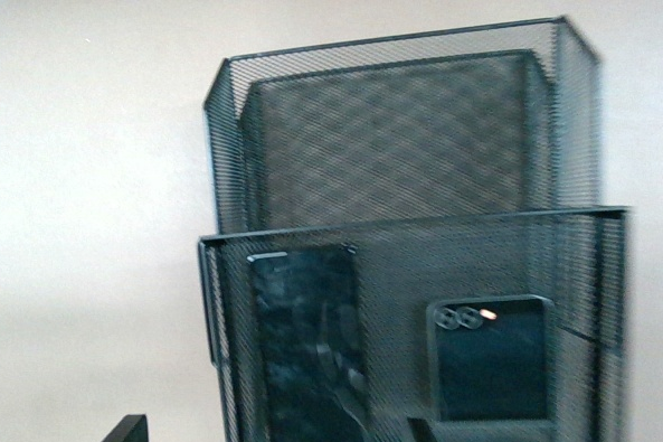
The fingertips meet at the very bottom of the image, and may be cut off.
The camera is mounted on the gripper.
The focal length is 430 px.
<question>Are my fingertips within 5 cm of the long slim black slab at (310, 359)?</question>
<answer>nope</answer>
